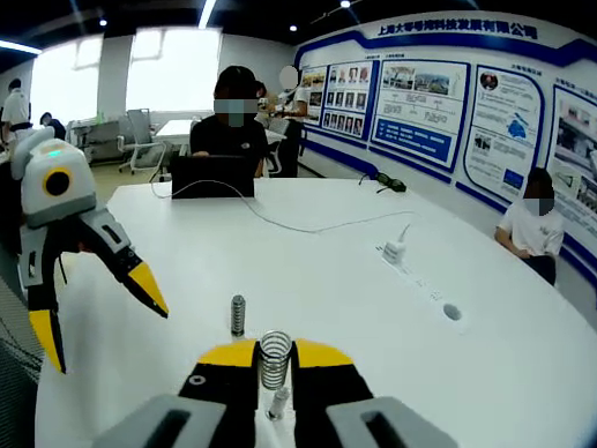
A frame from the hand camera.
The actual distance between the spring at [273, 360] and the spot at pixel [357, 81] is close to 3.37 m.
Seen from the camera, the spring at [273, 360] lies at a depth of 0.11 m.
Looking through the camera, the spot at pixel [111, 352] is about 0.18 m away.
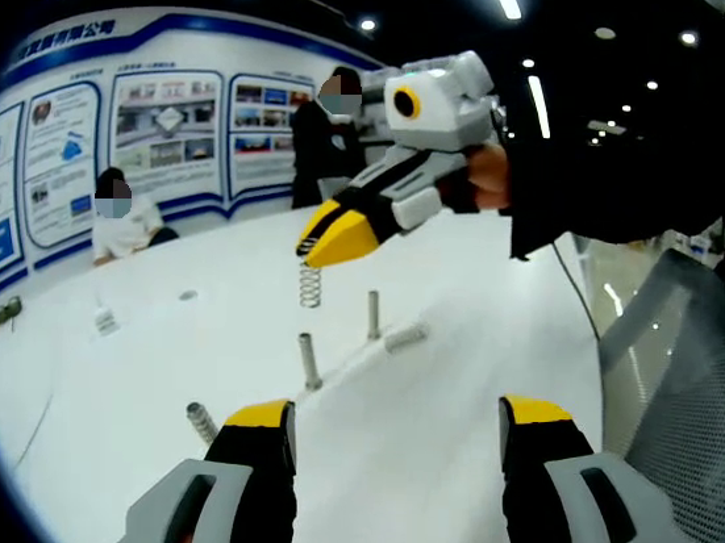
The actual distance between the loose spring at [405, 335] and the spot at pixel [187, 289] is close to 0.41 m.
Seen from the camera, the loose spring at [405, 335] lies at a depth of 0.31 m.
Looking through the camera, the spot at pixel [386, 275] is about 0.50 m away.
